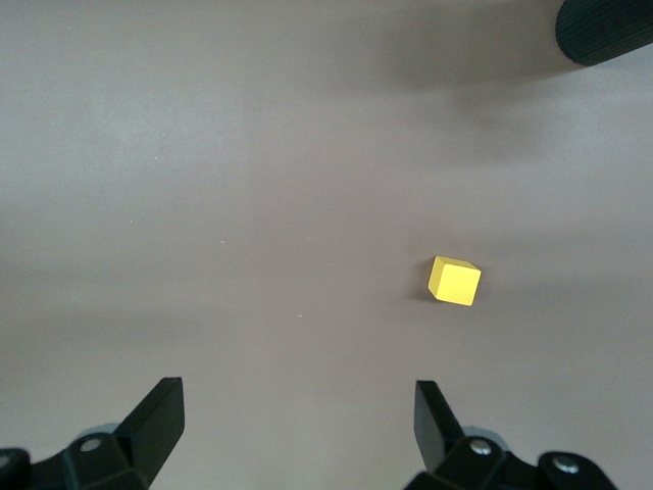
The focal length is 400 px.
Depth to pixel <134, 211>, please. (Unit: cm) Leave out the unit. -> 55.2
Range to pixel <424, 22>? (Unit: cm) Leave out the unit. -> 49.5
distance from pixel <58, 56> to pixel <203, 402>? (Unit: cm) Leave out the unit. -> 52.7
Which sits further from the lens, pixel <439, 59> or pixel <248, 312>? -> pixel <248, 312>
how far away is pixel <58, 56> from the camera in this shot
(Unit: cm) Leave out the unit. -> 51.2
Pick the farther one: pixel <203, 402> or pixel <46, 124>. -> pixel <203, 402>
